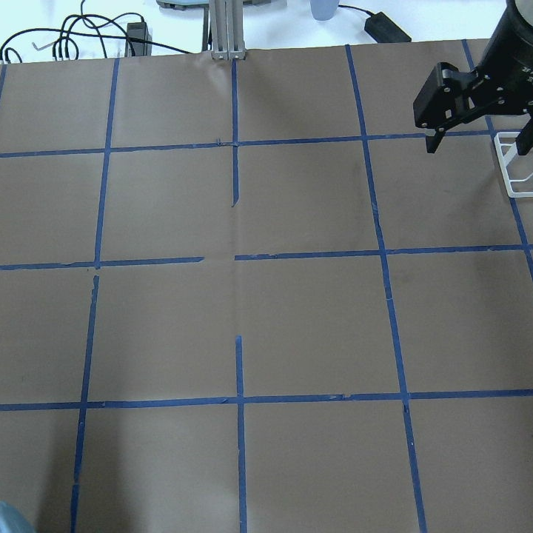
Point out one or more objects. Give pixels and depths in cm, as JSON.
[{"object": "blue cup on desk", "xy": [321, 9], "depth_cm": 118.2}, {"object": "black desk power brick", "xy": [377, 25], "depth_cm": 116.6}]
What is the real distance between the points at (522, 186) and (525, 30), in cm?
60.9
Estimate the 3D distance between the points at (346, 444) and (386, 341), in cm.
17.1
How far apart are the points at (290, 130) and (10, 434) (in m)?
0.71
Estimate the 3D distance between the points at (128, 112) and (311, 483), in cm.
75.0
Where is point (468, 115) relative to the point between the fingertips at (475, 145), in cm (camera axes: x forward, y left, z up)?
-6.7, 3.9, 1.2
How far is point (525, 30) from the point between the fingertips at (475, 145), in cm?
17.2
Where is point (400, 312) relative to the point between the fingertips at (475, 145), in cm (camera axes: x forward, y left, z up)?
28.8, -1.8, -19.9
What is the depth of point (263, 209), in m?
0.92
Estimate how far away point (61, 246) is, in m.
0.91
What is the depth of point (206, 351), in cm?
82.0
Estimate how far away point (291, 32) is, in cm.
120.1
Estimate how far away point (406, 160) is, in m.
0.94
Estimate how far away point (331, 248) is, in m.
0.88
